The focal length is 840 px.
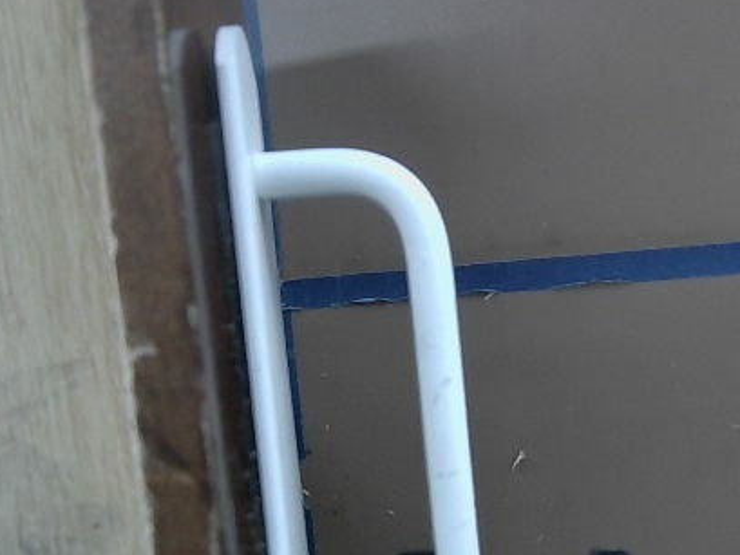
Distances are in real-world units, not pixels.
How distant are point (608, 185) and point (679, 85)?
0.037 meters

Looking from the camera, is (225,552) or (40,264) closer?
(225,552)

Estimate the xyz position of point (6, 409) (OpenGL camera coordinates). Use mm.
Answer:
(-73, -27, -179)

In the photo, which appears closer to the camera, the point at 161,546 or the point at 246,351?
the point at 161,546

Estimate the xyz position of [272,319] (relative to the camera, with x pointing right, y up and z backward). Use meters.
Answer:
(-0.016, -0.007, -0.137)

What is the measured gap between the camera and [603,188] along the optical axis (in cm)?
25.3

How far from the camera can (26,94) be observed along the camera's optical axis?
6.92 inches

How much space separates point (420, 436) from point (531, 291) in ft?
0.192

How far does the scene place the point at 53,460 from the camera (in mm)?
179

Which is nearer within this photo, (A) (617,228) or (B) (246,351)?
(B) (246,351)

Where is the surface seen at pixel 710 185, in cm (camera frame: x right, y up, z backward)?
(10.4, 2.8, -24.6)

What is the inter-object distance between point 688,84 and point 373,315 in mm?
121

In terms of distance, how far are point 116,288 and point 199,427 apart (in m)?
0.021

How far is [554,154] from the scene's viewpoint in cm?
25.5

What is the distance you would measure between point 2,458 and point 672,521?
0.189 m

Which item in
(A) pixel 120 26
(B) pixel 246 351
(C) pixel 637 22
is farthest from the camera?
(C) pixel 637 22

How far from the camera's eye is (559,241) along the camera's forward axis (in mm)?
256

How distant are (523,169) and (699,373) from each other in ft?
0.275

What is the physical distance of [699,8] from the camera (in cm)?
24.4

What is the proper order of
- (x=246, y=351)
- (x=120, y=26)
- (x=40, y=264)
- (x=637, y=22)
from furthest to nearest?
(x=637, y=22)
(x=40, y=264)
(x=246, y=351)
(x=120, y=26)

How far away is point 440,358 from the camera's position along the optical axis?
0.141 m

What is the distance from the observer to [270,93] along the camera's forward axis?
27.2 centimetres

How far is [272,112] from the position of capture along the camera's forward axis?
27.2 centimetres
